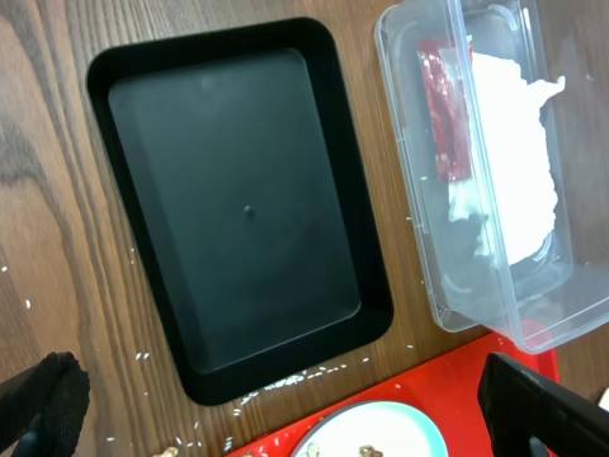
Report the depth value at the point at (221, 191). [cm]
34.0cm

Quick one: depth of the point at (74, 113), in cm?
29.8cm

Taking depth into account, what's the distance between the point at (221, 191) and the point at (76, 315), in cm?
14.9cm

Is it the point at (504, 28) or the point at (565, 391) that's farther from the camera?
the point at (504, 28)

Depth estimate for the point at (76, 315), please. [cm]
30.9cm

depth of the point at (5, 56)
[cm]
28.0cm

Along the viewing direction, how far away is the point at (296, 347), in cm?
37.0cm

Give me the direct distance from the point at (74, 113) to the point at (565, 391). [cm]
33.3cm

